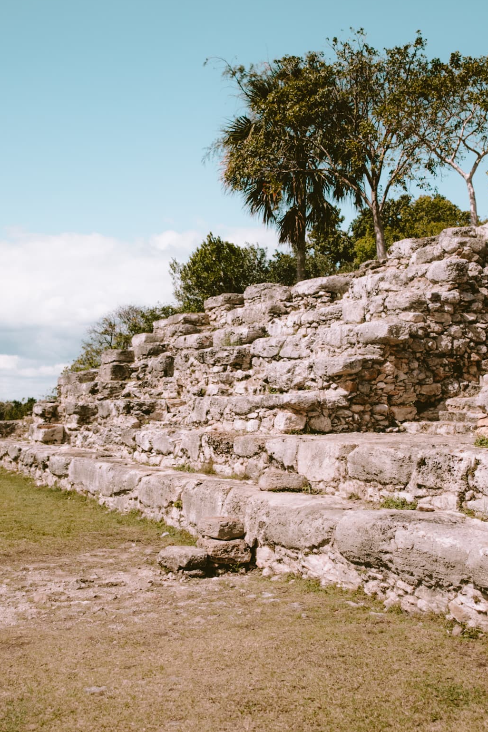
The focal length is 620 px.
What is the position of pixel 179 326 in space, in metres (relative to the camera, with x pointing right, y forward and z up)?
(-1.39, 13.40, 0.85)

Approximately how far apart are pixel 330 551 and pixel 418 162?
55.1 ft

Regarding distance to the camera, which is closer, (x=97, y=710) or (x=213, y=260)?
(x=97, y=710)

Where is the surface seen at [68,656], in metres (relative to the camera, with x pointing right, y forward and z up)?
(-1.07, 3.80, -1.76)

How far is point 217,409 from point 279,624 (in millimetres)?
5602

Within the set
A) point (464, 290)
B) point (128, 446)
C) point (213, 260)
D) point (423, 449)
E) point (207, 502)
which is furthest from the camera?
point (213, 260)

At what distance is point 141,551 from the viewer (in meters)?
6.63

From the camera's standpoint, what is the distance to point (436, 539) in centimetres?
418

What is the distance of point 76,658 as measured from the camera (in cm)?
376

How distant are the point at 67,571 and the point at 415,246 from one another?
6693mm

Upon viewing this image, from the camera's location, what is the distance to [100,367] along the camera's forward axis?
14636 millimetres

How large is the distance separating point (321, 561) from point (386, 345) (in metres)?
3.52

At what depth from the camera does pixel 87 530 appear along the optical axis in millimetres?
7758

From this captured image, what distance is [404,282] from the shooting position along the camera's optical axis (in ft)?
29.0

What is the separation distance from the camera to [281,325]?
1033 centimetres

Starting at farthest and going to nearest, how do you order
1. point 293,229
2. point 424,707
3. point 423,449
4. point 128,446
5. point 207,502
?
point 293,229 → point 128,446 → point 207,502 → point 423,449 → point 424,707

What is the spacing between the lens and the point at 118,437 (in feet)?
37.5

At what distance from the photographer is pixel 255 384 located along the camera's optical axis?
31.9ft

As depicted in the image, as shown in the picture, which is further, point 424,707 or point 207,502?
point 207,502

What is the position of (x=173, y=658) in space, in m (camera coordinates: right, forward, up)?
(-0.42, 3.72, -1.73)

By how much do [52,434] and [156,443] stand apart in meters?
4.92

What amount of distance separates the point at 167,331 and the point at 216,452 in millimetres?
5908

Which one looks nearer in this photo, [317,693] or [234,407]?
[317,693]
